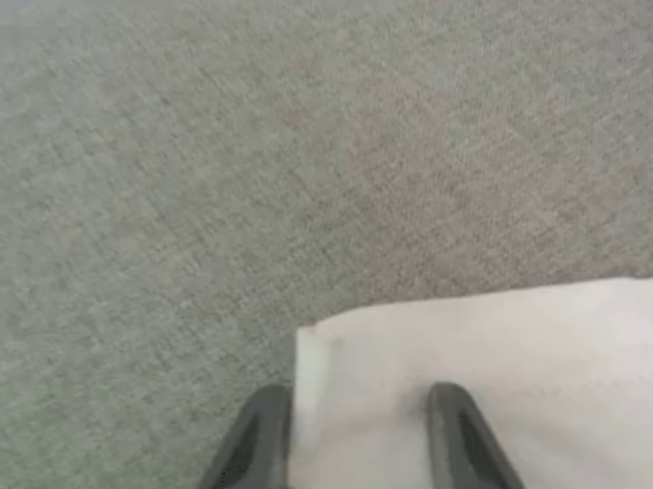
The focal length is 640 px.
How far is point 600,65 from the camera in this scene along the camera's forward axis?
0.138m

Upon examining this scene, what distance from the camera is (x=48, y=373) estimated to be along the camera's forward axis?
0.108 metres

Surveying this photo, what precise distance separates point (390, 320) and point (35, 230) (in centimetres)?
6.5

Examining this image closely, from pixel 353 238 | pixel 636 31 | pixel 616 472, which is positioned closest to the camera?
pixel 616 472

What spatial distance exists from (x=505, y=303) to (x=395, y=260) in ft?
0.069

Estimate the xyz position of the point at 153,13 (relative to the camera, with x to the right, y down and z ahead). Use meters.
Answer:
(-0.037, -0.049, 0.146)

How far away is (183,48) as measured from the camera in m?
0.141

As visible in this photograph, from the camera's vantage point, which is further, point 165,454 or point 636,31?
point 636,31

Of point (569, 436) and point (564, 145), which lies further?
point (564, 145)

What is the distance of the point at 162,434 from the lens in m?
0.103

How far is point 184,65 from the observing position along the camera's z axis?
5.44 inches

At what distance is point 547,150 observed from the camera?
127mm

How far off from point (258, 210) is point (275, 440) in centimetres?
4.9

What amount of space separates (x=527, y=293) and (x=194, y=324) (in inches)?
2.30

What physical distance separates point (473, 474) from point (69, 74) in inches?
4.40

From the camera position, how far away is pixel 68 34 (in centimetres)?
14.3

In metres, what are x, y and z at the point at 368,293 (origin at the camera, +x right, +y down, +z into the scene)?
(0.007, 0.009, 0.113)

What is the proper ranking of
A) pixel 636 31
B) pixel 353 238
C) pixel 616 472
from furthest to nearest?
pixel 636 31
pixel 353 238
pixel 616 472

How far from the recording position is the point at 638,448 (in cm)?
9.7

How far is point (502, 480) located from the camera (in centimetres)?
7.8

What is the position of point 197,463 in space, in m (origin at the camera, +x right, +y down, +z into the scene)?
(-0.020, 0.035, 0.100)

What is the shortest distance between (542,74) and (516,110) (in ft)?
0.040

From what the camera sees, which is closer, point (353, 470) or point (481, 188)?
point (353, 470)
